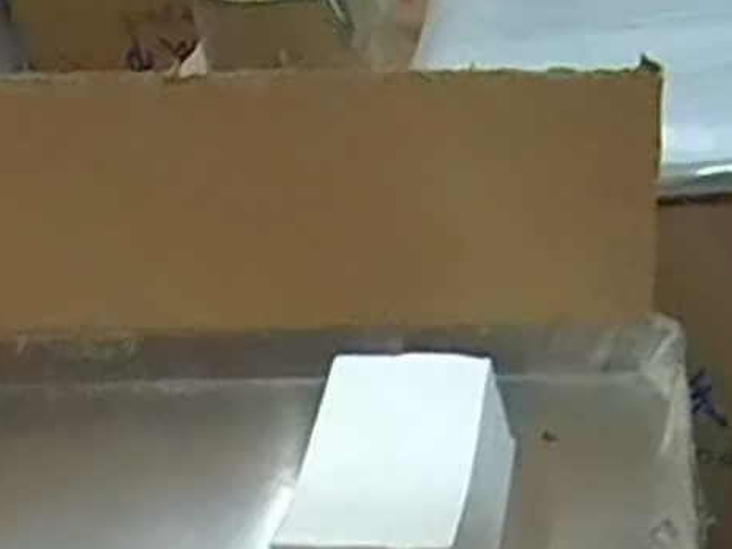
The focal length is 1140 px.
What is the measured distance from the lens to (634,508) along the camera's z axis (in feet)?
1.521

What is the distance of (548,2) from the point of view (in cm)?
71.9

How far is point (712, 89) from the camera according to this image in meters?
0.605

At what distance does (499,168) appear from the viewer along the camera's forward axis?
49.3 cm

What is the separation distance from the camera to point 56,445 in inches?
22.26

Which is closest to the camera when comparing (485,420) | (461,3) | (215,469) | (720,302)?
(485,420)

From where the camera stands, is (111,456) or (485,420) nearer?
(485,420)

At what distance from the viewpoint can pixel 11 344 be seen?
584 mm

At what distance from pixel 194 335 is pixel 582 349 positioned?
0.189 m

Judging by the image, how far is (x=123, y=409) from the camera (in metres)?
0.572

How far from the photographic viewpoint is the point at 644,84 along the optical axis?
17.66 inches

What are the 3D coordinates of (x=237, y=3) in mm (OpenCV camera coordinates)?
(-67, -142, 601)

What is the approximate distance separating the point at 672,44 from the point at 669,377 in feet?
0.745

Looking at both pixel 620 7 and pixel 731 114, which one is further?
pixel 620 7

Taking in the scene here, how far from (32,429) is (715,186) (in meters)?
0.365

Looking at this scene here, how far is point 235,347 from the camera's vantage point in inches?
22.40

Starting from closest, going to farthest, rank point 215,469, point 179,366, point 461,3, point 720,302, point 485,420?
point 485,420 → point 215,469 → point 179,366 → point 720,302 → point 461,3

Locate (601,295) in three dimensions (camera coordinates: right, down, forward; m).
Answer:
(0.110, 0.010, 0.522)

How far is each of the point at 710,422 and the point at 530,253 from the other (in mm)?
231

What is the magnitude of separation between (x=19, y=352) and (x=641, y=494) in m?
0.312

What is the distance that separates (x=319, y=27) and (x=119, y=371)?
202 mm

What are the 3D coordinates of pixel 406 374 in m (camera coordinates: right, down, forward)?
(0.017, 0.041, 0.466)

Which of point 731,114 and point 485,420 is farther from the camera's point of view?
point 731,114
